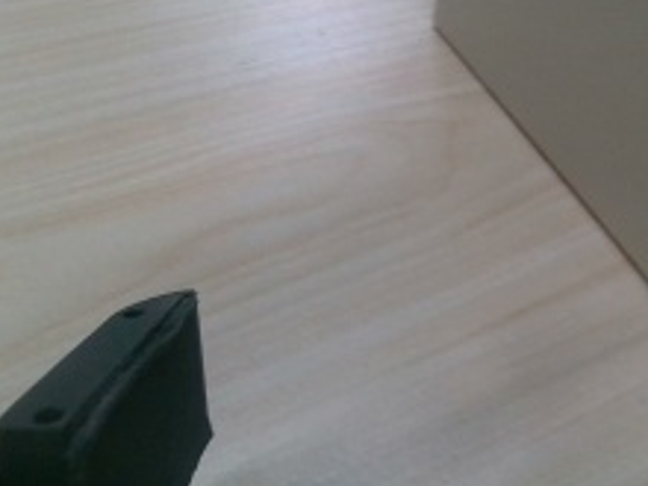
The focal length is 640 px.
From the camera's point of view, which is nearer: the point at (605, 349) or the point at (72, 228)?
the point at (605, 349)
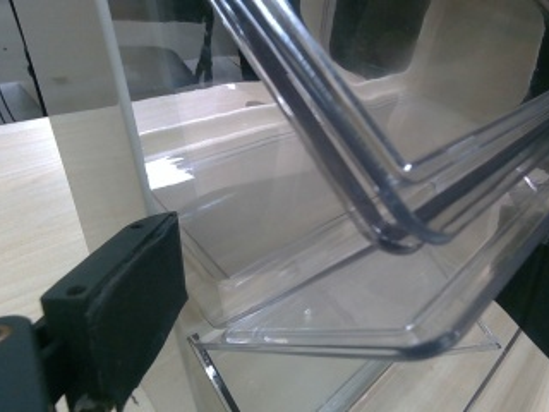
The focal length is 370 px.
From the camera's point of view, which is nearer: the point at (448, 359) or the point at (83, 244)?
the point at (448, 359)
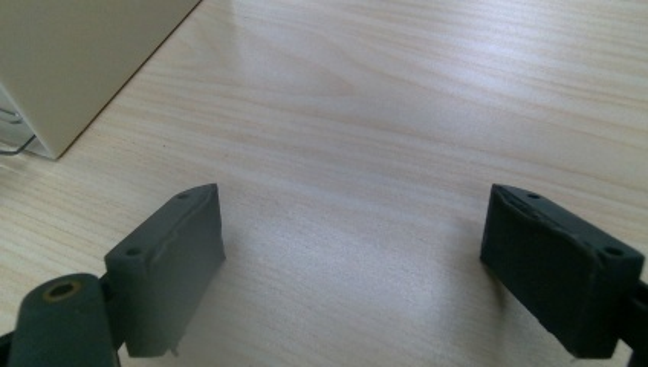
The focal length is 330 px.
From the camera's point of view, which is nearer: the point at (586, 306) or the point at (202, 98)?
the point at (586, 306)
